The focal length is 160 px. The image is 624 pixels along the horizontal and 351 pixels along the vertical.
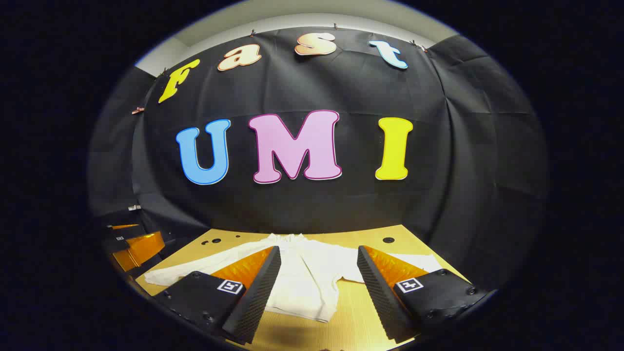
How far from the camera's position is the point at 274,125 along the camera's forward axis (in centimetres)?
56.7

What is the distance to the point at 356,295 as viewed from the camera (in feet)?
1.031

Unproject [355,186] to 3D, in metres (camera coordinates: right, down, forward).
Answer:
(0.181, 0.032, 0.653)

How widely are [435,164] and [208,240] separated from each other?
1275 mm

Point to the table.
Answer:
(356,312)

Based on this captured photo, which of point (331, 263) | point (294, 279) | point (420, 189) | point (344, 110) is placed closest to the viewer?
point (294, 279)

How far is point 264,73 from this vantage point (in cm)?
51.6

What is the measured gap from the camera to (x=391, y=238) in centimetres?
60.9

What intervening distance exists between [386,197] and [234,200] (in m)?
0.709

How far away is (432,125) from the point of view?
1.918ft

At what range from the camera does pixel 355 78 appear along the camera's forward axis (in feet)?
1.768

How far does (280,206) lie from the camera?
2.227ft

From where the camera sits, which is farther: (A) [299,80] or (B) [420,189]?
(B) [420,189]

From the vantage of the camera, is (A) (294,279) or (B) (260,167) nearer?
(A) (294,279)

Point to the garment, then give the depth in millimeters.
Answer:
[306, 282], 385 millimeters

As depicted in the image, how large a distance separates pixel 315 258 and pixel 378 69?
0.982 m

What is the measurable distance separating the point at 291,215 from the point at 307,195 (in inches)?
5.57

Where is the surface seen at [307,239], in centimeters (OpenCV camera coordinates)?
(-2.6, 31.6, 68.1)

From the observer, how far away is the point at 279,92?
0.544 m
